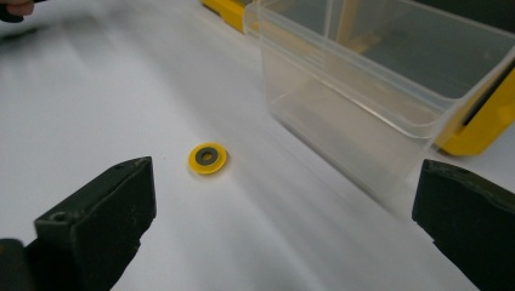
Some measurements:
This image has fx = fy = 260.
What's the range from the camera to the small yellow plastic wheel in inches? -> 8 inches.
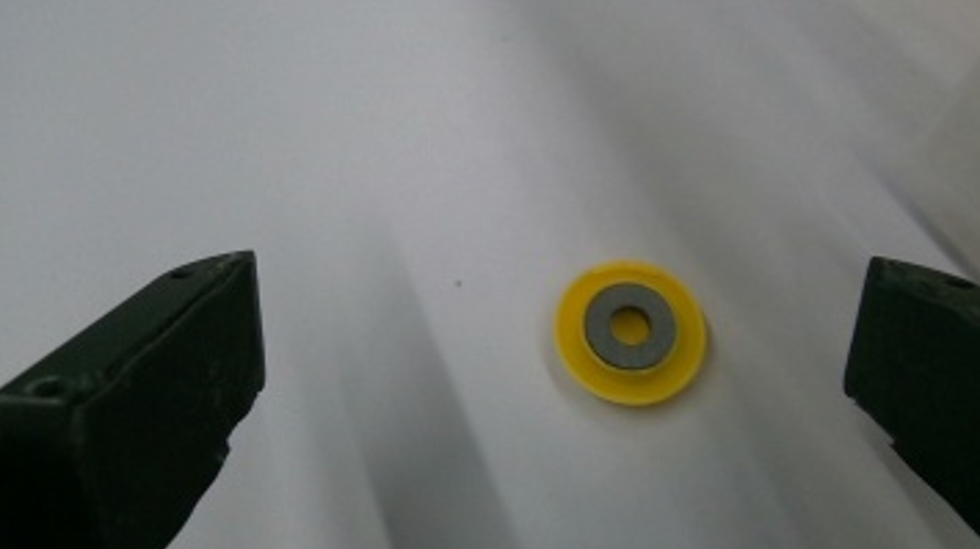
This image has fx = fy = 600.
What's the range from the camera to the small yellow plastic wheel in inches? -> 5 inches.
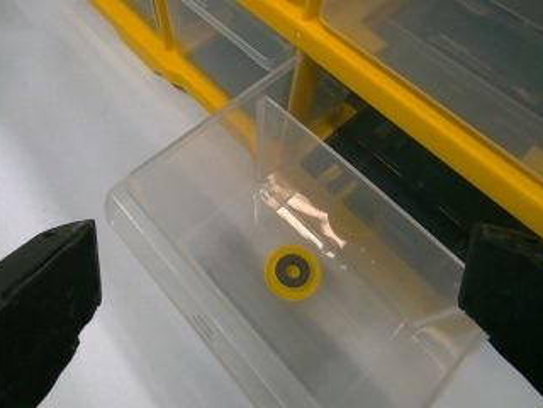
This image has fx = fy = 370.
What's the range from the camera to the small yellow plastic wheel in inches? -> 7 inches.
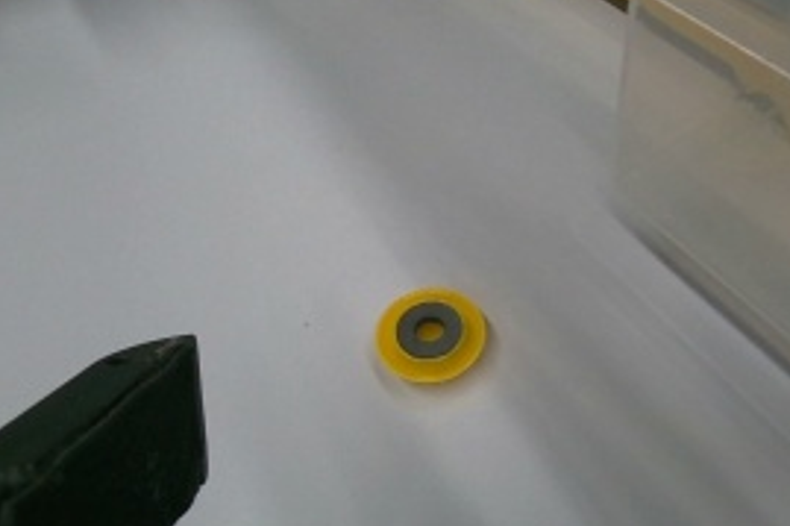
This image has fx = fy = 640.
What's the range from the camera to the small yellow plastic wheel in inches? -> 7 inches.
